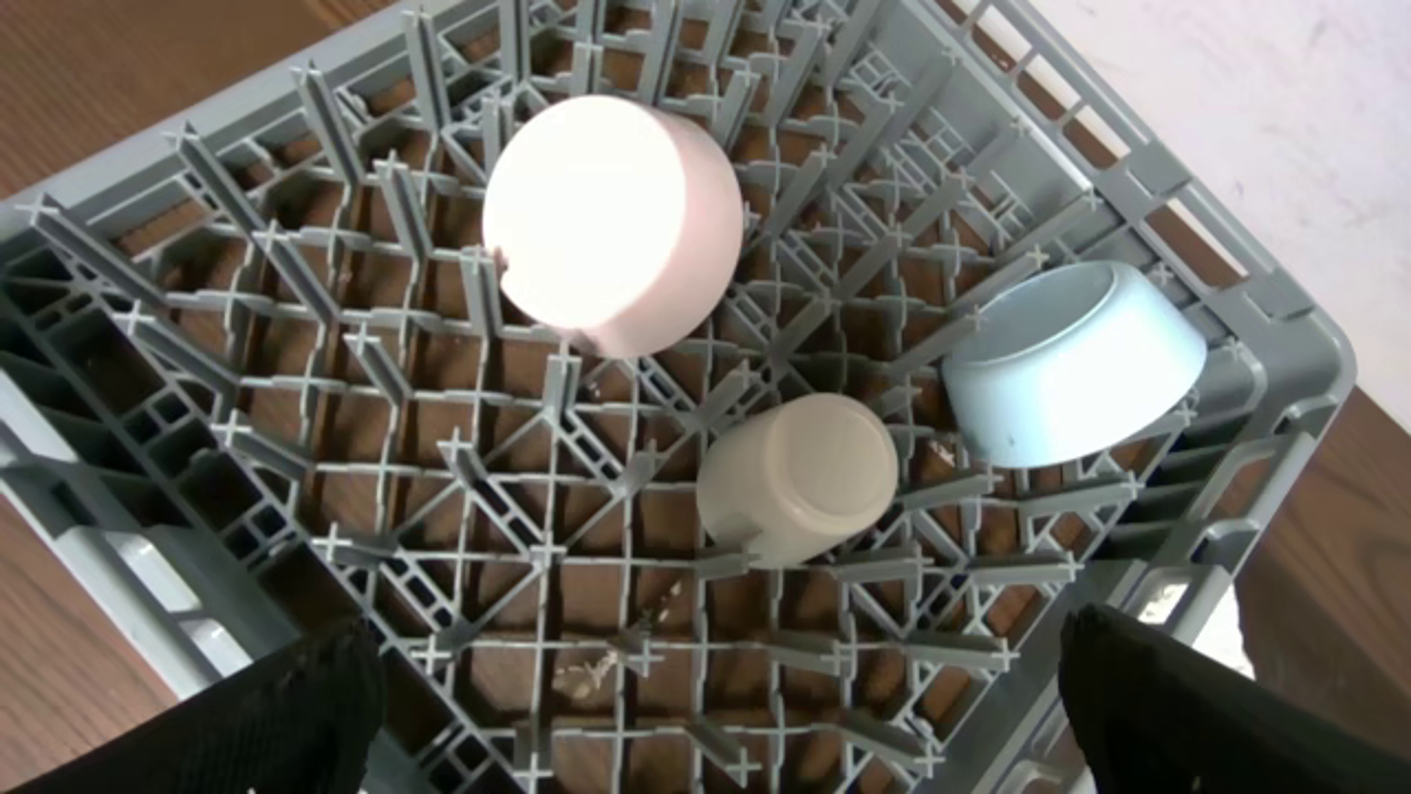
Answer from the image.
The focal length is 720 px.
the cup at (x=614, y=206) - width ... 111mm
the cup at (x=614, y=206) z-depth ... 290mm
